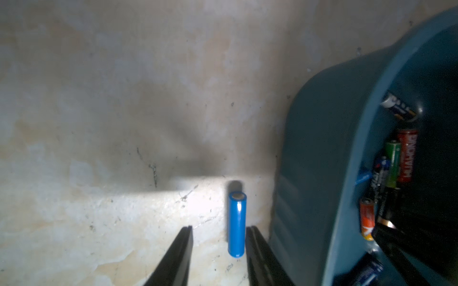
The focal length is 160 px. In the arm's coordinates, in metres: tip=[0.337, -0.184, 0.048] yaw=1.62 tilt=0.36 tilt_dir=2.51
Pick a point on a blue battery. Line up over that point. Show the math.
Blue battery: pixel (237, 222)
Going straight down, the gripper lands at: (214, 202)
Error right in the picture ≈ 0.015 m
Error up in the picture ≈ -0.012 m
Picture right, in the arm's axes = (cos(yaw), sin(yaw)) = (cos(1.62), sin(1.62)) = (-0.049, 0.999)
Picture up, in the arm's axes = (-sin(yaw), cos(yaw)) = (-0.999, -0.049)
Move = error right * picture right + error up * picture up = 0.015 * (-0.049, 0.999) + (-0.012) * (-0.999, -0.049) = (0.011, 0.016) m
New position = tip + move = (0.337, -0.184) + (0.011, 0.016) = (0.348, -0.168) m
Distance to move = sqrt(0.011^2 + 0.016^2) = 0.019 m
Lined up before the move (within 0.02 m)? 0.019 < 0.02, so yes
